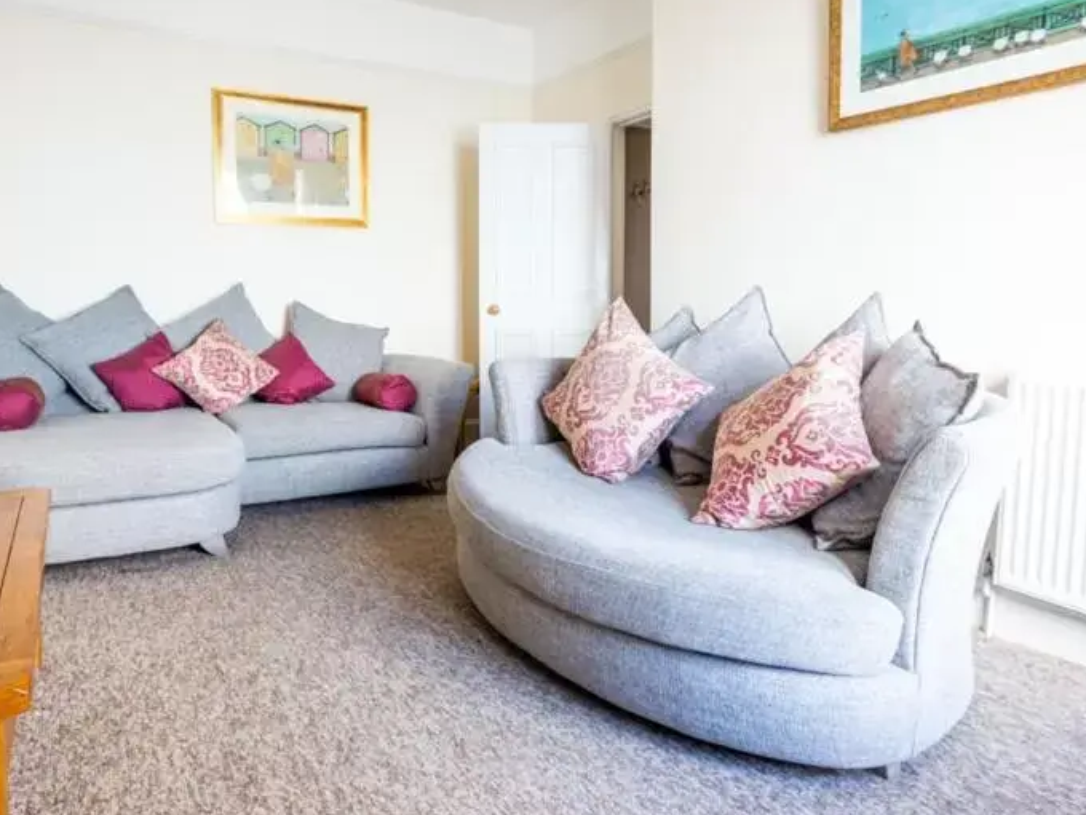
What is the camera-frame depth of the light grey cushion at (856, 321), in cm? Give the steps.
Edge pixels: (827, 340), (876, 291)
Physical span parallel to the image plane ≈ 19.4 cm
Span in the image = √((876 - 827)² + (340 - 291)²) = 69 px
Focal length ≈ 740 px
Depth = focal length × physical span / span in the image = 740 × 19.4 / 69 = 208.1 cm
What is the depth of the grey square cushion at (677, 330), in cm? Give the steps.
Edge pixels: (655, 344), (694, 313)
Physical span parallel to the image plane ≈ 18.0 cm
Span in the image = √((694 - 655)² + (344 - 313)²) = 50 px
Depth = focal length × physical span / span in the image = 740 × 18.0 / 50 = 266.4 cm
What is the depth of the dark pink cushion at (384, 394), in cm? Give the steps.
Edge pixels: (352, 387), (417, 395)
Physical span parallel to the image plane ≈ 32.5 cm
Span in the image = √((417 - 352)² + (395 - 387)²) = 65 px
Depth = focal length × physical span / span in the image = 740 × 32.5 / 65 = 370.0 cm
